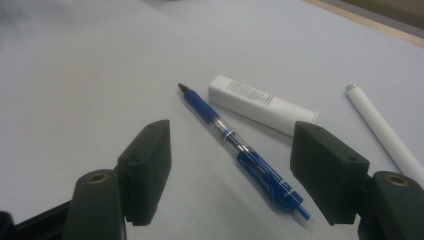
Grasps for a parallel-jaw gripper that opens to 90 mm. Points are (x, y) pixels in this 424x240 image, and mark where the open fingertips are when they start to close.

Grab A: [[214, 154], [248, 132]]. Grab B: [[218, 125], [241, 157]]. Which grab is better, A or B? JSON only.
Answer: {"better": "A", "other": "too_narrow"}

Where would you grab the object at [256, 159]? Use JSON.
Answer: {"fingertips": [[211, 150], [245, 130]]}

